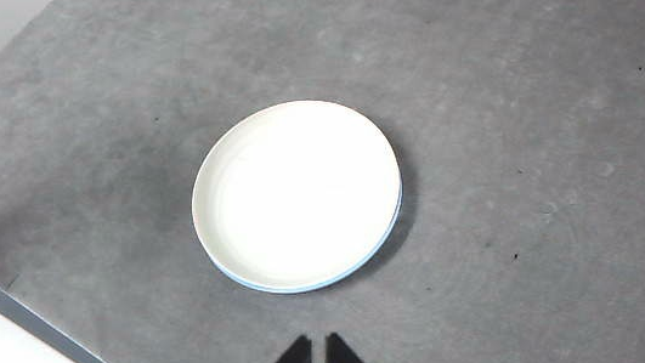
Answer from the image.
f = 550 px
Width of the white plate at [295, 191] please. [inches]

7.9 inches.

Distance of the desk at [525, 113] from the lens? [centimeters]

53.6 centimeters.

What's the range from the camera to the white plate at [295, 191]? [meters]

0.541 meters.

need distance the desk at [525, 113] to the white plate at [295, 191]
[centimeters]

23.7 centimeters.

